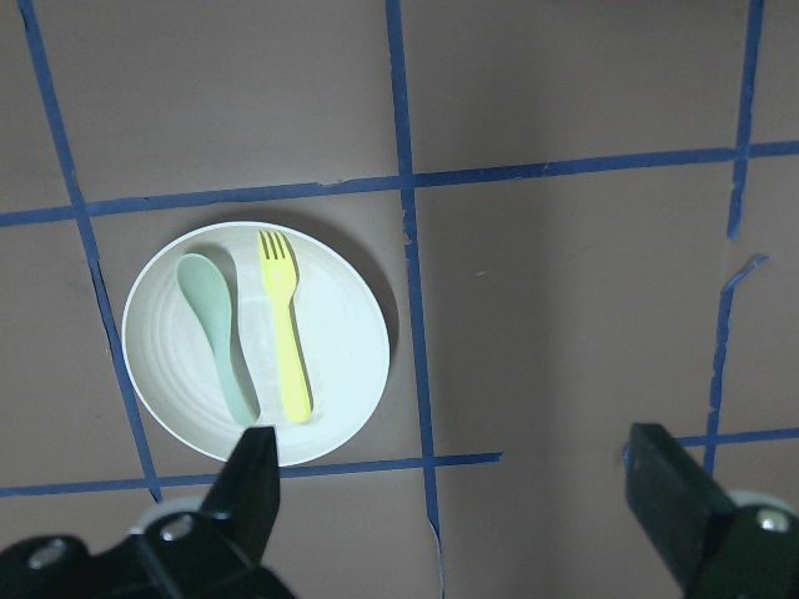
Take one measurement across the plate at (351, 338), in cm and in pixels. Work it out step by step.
True size ≈ 20.0 cm
Edge pixels: (121, 331), (389, 353)
Size in the image = √((389 - 121)² + (353 - 331)²) = 269 px
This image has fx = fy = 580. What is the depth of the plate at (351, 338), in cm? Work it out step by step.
Depth = focal length · true size / size in the image = 580 · 20.0 / 269 = 43.1 cm
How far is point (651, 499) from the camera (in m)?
0.13
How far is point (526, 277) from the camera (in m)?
0.44
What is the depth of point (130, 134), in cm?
40.6
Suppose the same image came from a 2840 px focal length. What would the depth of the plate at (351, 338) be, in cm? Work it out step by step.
Depth = focal length · true size / size in the image = 2840 · 20.0 / 269 = 211.2 cm
